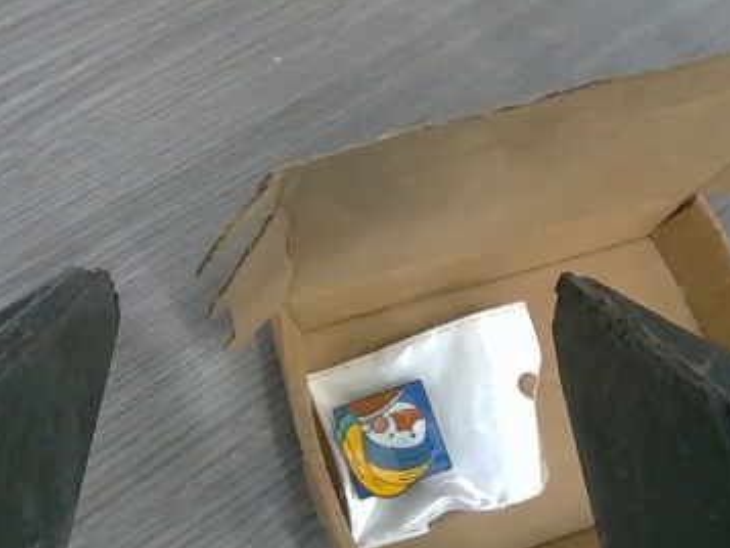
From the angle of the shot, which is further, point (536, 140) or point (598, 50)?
point (598, 50)

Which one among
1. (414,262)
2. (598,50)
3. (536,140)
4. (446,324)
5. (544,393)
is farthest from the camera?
(598,50)

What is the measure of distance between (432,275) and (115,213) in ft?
0.306

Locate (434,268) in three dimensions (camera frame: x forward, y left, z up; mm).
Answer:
(217, -19, 2)

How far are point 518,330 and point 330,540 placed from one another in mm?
77

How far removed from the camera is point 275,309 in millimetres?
211

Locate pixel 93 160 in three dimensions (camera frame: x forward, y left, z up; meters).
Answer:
(0.232, 0.080, 0.033)

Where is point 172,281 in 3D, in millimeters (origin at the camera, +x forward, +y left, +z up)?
(234, 56, -2)

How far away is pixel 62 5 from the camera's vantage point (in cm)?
23.5

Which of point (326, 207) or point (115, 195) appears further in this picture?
point (115, 195)

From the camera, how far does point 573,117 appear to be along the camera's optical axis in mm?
139

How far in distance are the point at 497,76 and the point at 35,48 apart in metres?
0.149

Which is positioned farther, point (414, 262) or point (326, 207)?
point (414, 262)

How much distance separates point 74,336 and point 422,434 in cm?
11.8

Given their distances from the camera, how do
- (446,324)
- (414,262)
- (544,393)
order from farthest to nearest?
1. (544,393)
2. (446,324)
3. (414,262)

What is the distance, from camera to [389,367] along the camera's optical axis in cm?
22.9

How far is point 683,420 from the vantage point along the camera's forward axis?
9.6cm

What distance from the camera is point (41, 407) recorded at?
0.376 ft

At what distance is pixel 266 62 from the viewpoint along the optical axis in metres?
0.249

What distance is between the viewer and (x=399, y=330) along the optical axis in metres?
0.243

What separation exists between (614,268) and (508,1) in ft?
0.326

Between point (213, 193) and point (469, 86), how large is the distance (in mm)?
93

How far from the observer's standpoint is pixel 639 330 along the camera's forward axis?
0.111 meters
